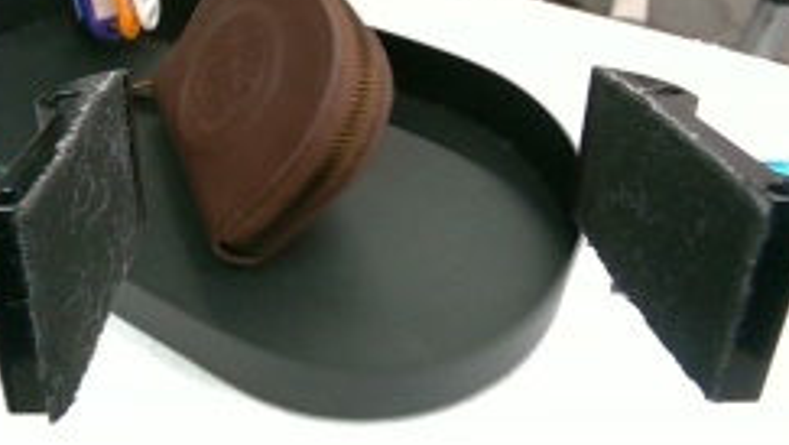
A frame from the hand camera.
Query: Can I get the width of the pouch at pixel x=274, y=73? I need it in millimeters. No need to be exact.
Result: 80 mm.
